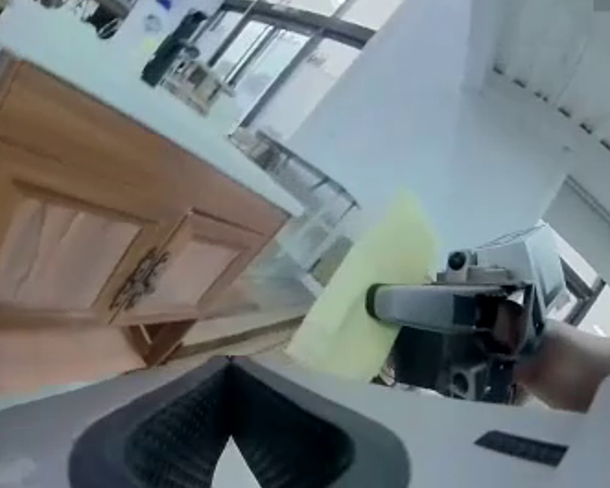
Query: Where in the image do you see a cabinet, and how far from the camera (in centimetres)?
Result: [91, 258], 29.9 centimetres
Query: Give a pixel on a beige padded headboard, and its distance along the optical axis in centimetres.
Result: I can't see the beige padded headboard here.
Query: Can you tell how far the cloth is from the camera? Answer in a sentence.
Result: From the viewpoint of this photo, the cloth is 17.8 centimetres away.
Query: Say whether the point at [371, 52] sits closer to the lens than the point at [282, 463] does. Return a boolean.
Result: False
